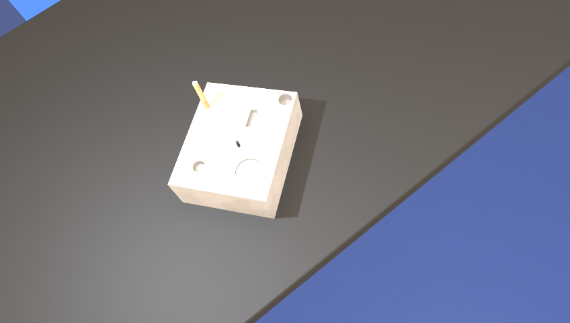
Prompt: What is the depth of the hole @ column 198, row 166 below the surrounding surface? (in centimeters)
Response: 1.1cm

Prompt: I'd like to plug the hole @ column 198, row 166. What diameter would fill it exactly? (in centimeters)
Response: 1.9cm

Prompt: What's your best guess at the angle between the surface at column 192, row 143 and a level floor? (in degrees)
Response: 0 deg

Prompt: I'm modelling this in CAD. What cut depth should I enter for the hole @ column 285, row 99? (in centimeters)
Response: 1.5cm

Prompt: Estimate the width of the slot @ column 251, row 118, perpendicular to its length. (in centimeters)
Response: 1.1cm

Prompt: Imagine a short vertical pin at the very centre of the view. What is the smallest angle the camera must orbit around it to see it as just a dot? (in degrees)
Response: 30 deg

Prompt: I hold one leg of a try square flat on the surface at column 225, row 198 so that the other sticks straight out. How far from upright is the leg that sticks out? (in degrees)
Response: 90 deg

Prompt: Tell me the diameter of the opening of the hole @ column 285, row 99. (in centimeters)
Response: 2.1cm

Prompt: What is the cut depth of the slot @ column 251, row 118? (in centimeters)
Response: 0.9cm

